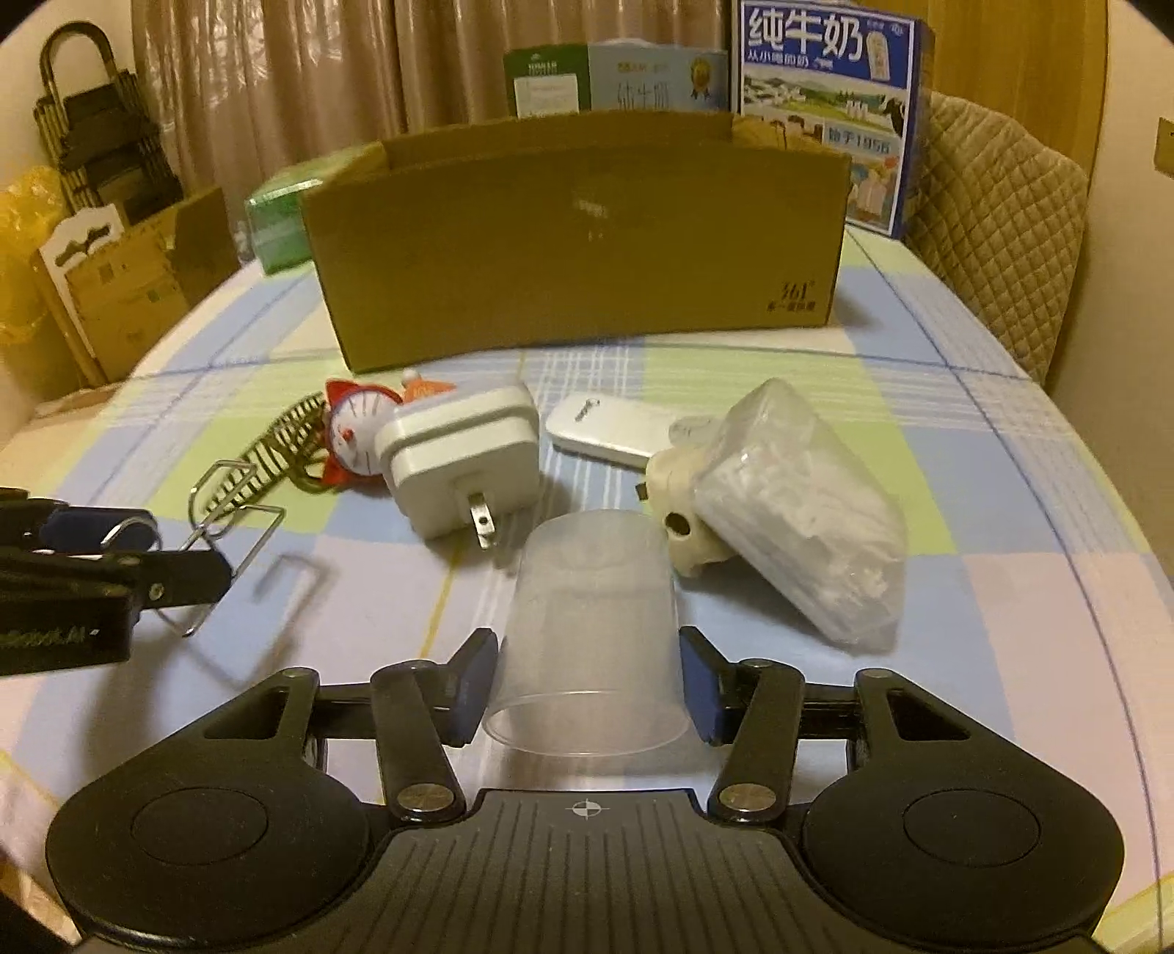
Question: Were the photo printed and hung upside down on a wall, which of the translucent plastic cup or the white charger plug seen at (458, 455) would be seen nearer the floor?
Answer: the white charger plug

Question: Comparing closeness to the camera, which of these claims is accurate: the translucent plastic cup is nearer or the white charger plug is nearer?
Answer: the translucent plastic cup is nearer

